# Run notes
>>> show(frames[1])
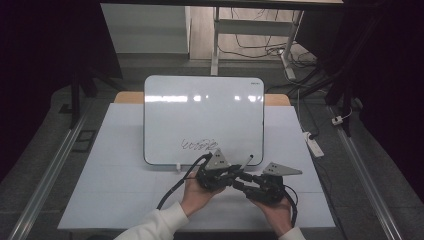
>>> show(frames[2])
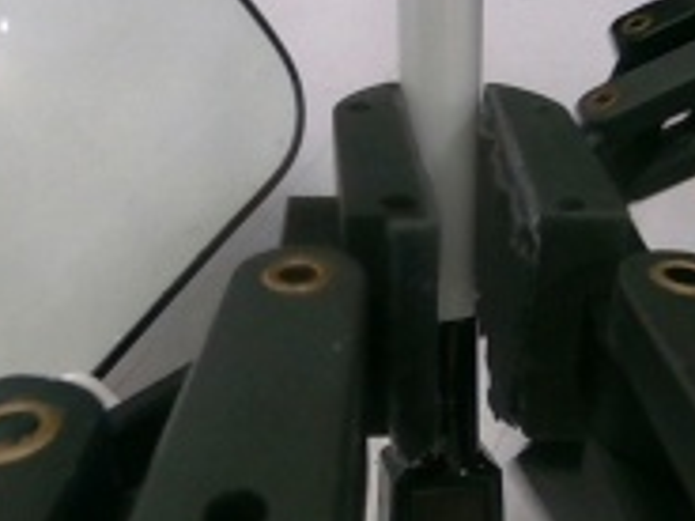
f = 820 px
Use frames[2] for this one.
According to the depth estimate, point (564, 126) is 4in from the camera.
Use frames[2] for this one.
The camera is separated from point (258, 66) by 9in.
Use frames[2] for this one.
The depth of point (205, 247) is 8in.
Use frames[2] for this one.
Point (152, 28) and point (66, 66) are 1in apart.
